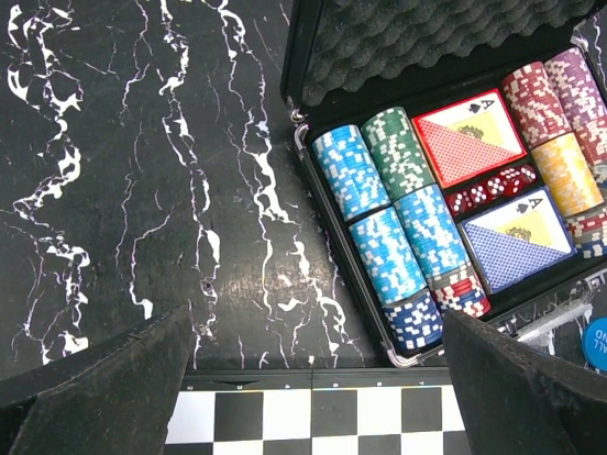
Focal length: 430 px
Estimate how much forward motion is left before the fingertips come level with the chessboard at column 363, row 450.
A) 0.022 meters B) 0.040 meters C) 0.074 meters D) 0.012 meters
A
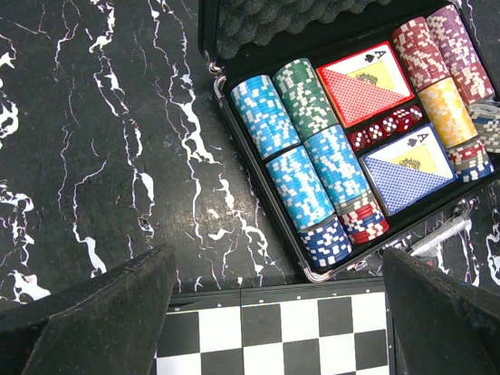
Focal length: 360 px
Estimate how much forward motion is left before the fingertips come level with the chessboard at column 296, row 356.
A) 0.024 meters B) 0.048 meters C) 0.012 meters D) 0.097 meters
A
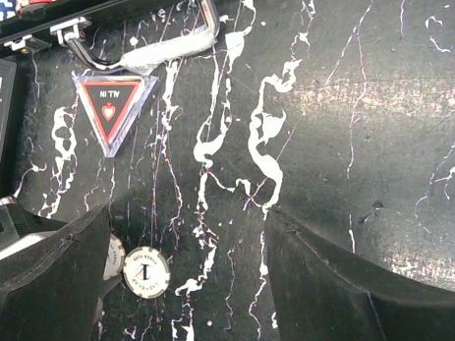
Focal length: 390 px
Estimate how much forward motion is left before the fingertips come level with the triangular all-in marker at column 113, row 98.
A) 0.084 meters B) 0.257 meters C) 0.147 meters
C
